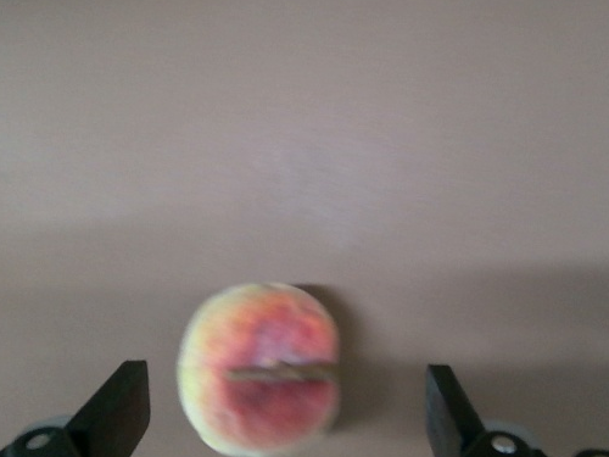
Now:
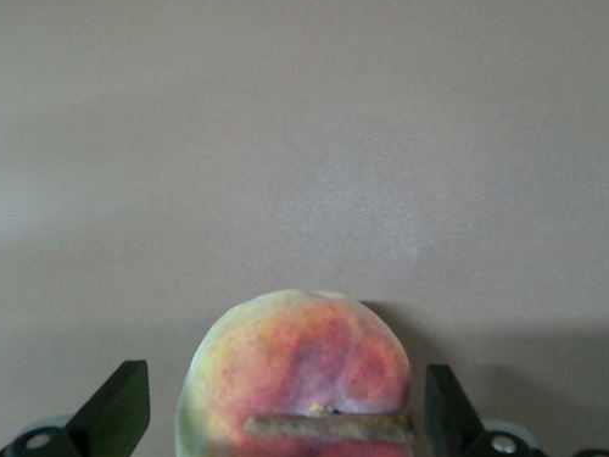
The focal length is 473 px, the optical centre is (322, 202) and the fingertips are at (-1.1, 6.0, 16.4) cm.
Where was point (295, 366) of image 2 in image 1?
[255, 337]
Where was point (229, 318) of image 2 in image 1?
[209, 306]
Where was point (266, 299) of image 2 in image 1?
[234, 291]
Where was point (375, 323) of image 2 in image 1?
[312, 305]
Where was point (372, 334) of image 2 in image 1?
[308, 313]
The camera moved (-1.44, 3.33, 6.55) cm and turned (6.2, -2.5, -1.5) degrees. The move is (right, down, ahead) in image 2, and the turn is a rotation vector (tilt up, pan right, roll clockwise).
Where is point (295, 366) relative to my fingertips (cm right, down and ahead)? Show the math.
Same point in image 1: (255, 337)
Lens distortion: small
Without the rotation = (255, 337) rotated by (-6.2, 2.5, 1.5) degrees = (270, 392)
Parallax in y = 392 - 366 = 26 px
Pixels from centre = 392 - 202 = 190 px
Depth = (focal length * move down - pixels from centre * move ahead) / parallax = (473 * 3.33 - 190 * 6.55) / 26 = (1575.09 - 1244.5) / 26 = 330.59 / 26 = 12.7 cm
Right of the camera = (x - centre x) * depth / focal length = (295 - 322) * 12.7 / 473 = -0.7 cm
Down from the camera = (y - centre y) * depth / focal length = (366 - 202) * 12.7 / 473 = 4.4 cm
From the fingertips = (right, down, depth) - fingertips = (-0.7, 4.4, 12.7) - (-1.1, 6.0, 16.4) = (0.4, -1.6, -3.7) cm
If I closed now, would that point be between the fingertips? maybe
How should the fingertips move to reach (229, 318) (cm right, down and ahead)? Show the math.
Same point in image 1: (209, 306)
Lens distortion: small
Without the rotation = (209, 306) rotated by (-6.2, 2.5, 1.5) degrees = (224, 357)
Parallax in y = 357 - 318 = 39 px
Pixels from centre = 357 - 202 = 155 px
Depth = (focal length * move down - pixels from centre * move ahead) / parallax = (473 * 3.33 - 155 * 6.55) / 39 = (1575.09 - 1015.25) / 39 = 559.84 / 39 = 14.4 cm
Right of the camera = (x - centre x) * depth / focal length = (229 - 322) * 14.4 / 473 = -2.8 cm
Down from the camera = (y - centre y) * depth / focal length = (318 - 202) * 14.4 / 473 = 3.5 cm
From the fingertips = (right, down, depth) - fingertips = (-2.8, 3.5, 14.4) - (-1.1, 6.0, 16.4) = (-1.7, -2.5, -2.0) cm
If I closed now, would that point be between the fingertips? no
